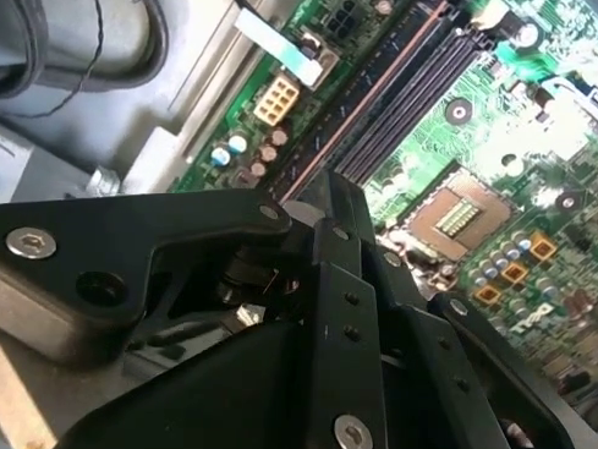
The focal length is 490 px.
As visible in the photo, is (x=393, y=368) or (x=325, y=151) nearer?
(x=393, y=368)

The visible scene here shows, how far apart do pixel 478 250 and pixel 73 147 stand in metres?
0.20

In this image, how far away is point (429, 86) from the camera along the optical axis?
191mm

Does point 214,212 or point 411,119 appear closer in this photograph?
point 214,212

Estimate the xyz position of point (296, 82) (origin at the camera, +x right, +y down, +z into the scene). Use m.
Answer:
(-0.001, -0.056, 0.189)

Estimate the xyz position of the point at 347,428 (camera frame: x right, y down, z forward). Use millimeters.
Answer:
(6, 27, 63)

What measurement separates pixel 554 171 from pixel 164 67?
0.18 metres

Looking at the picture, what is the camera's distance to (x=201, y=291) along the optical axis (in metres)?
0.10

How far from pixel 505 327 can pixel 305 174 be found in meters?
0.16

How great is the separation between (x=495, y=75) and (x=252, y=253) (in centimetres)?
14.3

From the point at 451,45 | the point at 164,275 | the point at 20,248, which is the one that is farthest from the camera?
the point at 451,45

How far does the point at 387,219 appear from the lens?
0.767 feet

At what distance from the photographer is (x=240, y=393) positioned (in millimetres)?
71

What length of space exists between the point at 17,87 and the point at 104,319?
0.16 m

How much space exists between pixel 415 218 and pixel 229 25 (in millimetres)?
121

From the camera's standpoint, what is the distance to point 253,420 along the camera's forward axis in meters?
0.07

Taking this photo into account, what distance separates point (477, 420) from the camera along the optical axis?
2.92 inches

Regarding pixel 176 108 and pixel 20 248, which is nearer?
pixel 20 248

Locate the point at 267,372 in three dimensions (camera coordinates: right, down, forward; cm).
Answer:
(-0.5, 2.3, 7.7)

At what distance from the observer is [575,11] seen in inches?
7.05

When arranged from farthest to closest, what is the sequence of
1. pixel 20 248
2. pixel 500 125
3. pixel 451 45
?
pixel 500 125 > pixel 451 45 > pixel 20 248

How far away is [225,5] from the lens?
7.75 inches

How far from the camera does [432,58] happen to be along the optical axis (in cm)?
18.5
